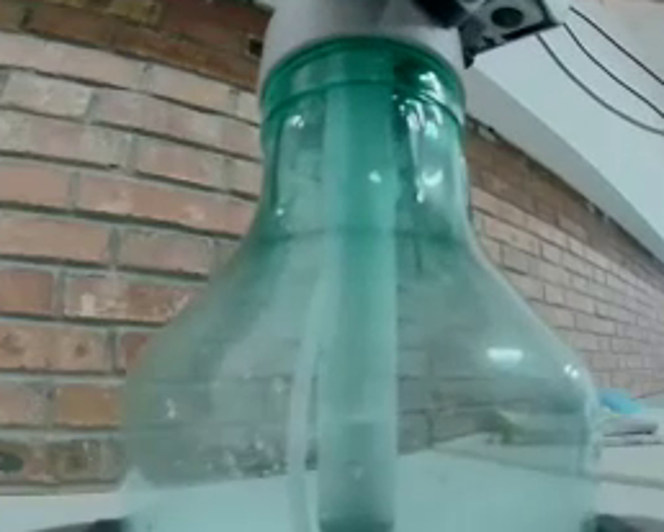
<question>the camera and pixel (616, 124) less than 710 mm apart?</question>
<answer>No</answer>
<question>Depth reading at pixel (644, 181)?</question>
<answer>~1250 mm</answer>
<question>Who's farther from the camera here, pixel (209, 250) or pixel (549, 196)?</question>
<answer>Pixel (549, 196)</answer>
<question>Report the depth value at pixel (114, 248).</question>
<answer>~422 mm</answer>
